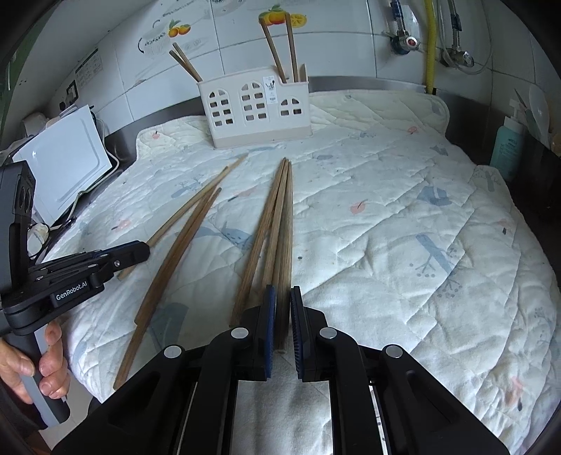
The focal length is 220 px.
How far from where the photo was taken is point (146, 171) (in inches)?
15.08

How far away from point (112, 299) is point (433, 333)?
0.842 ft

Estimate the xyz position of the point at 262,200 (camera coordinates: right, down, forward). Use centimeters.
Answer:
(-1.8, -4.0, 22.3)

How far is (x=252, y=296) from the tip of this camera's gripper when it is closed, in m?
0.023

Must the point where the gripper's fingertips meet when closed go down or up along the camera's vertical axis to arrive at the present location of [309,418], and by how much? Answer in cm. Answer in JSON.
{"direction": "down", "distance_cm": 5.5}

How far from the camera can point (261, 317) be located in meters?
0.091

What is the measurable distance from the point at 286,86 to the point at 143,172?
338 millimetres

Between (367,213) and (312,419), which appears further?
(367,213)

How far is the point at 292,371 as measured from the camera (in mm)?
101

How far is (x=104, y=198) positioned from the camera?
33.4cm

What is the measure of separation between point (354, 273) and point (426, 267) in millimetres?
58

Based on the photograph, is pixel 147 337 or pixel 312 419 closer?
pixel 312 419

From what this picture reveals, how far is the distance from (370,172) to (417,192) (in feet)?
0.219

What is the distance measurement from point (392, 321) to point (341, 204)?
0.400ft

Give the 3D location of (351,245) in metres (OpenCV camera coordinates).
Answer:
(0.055, 0.005, 0.163)

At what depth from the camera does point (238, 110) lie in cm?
32.7

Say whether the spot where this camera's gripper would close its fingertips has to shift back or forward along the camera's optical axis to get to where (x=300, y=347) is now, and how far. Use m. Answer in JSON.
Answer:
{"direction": "back", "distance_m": 0.055}

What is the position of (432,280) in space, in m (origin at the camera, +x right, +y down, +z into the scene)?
(0.109, 0.030, 0.125)

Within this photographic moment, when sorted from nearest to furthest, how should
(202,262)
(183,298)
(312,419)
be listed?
1. (312,419)
2. (183,298)
3. (202,262)

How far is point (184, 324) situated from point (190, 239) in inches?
3.44

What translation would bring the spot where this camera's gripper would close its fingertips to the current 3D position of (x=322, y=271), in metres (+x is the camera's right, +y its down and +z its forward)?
(0.029, -0.013, 0.020)

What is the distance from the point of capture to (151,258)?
0.185 m

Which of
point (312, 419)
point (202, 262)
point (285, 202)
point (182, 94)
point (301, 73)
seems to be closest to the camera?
point (312, 419)

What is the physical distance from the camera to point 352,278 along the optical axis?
14.0cm

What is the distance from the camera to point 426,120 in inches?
13.05

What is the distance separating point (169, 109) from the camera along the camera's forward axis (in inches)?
16.87

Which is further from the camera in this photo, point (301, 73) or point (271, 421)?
point (301, 73)
